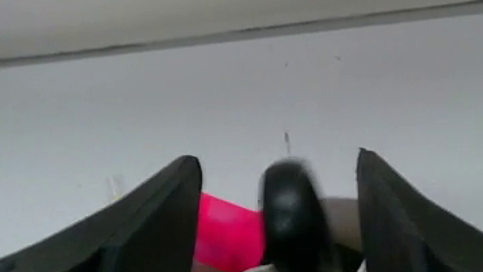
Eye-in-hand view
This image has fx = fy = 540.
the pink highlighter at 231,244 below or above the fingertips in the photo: below
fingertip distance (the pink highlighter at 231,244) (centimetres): 7.3
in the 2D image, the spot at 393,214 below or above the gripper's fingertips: below
